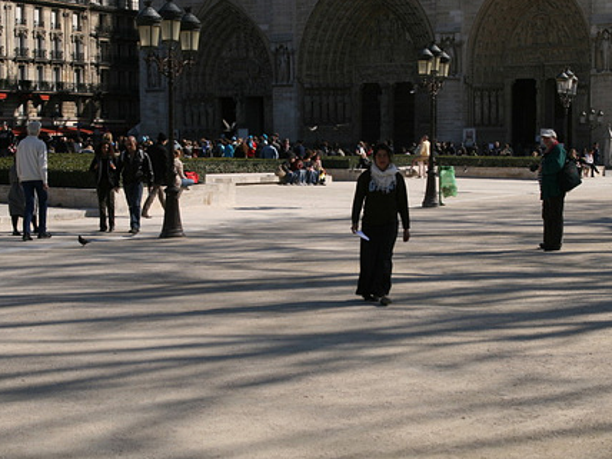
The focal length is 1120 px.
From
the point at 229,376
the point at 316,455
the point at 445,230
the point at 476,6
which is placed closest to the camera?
the point at 316,455

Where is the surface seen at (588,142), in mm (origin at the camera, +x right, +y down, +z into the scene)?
(11258, -3478, 44495)

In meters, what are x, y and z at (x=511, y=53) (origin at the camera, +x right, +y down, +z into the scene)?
(8.46, -7.25, 46.11)

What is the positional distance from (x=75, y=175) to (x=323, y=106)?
98.8ft

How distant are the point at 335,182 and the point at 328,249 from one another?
2079cm

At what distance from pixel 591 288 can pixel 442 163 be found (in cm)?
2710

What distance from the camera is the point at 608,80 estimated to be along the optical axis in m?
42.3

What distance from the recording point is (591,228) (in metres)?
17.4

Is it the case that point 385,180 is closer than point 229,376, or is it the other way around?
point 229,376

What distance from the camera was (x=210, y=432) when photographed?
5.63 m

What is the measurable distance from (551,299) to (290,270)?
3.16 metres

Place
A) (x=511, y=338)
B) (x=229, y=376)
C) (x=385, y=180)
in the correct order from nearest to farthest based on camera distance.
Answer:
1. (x=229, y=376)
2. (x=511, y=338)
3. (x=385, y=180)

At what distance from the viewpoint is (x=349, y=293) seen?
1026 centimetres

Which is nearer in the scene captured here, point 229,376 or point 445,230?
point 229,376

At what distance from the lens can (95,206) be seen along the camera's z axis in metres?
20.8

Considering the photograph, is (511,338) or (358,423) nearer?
(358,423)

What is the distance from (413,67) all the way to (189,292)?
39.3 m

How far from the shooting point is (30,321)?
29.4 feet

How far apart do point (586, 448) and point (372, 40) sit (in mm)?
46135

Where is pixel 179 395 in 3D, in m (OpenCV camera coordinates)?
(-0.72, 0.95, 6.39)

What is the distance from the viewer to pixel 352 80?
5119 cm

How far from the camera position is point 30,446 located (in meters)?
5.41

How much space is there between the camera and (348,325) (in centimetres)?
862
